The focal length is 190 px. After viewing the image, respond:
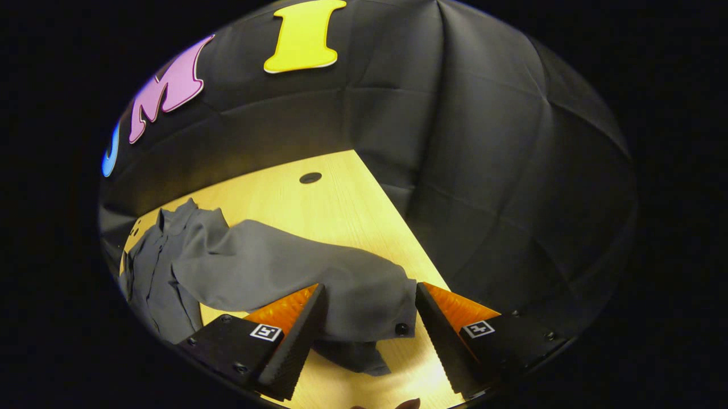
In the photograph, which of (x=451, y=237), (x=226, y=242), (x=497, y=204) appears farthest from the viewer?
(x=451, y=237)

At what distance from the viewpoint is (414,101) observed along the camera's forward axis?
0.385m

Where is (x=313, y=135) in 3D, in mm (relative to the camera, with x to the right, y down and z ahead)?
(-138, -224, 436)

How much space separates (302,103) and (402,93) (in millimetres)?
254

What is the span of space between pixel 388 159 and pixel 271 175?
1.081ft

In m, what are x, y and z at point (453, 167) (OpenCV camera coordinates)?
(0.217, -0.118, 0.402)

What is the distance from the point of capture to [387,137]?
0.468 m

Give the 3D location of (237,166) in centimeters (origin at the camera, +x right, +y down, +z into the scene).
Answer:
(-36.8, -14.0, 41.9)

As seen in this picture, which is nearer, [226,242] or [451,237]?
[226,242]

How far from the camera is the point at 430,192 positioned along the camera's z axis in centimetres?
48.7

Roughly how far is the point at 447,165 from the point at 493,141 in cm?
14.4

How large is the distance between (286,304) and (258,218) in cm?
23.6

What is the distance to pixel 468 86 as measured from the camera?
271 millimetres

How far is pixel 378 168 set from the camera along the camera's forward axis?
536mm

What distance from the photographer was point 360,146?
0.501 m

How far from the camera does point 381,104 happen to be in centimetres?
40.5

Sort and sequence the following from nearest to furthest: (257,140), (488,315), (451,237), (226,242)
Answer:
(488,315) → (226,242) → (257,140) → (451,237)

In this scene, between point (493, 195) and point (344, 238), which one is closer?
point (344, 238)

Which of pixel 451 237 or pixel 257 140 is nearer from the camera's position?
pixel 257 140

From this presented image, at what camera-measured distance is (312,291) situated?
0.425 feet

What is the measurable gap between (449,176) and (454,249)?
9.50 inches

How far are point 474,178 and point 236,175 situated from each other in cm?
64.5

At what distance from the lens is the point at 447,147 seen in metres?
0.392
